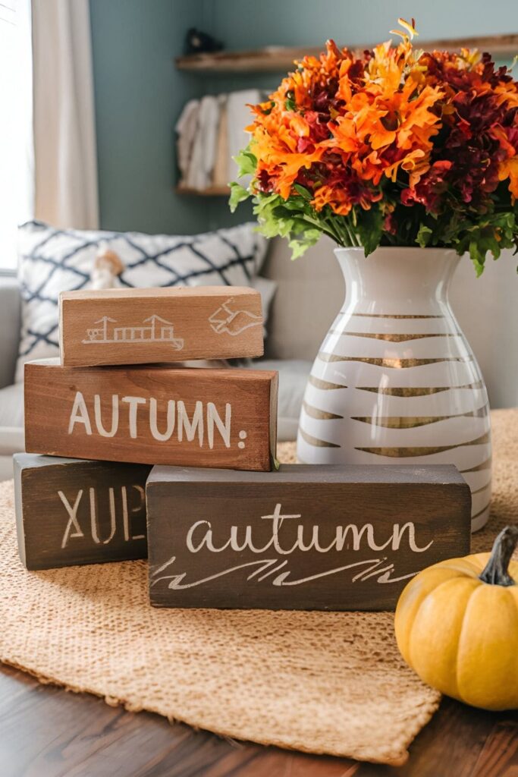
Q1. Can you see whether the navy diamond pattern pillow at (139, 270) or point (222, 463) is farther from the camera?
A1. The navy diamond pattern pillow at (139, 270)

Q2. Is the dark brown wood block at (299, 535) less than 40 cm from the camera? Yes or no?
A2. No

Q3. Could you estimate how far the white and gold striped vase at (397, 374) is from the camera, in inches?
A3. 34.8 in

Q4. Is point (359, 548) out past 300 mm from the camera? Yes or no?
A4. Yes

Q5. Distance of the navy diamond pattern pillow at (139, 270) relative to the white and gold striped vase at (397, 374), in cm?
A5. 104.4 cm

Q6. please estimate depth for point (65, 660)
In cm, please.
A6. 71.3 cm

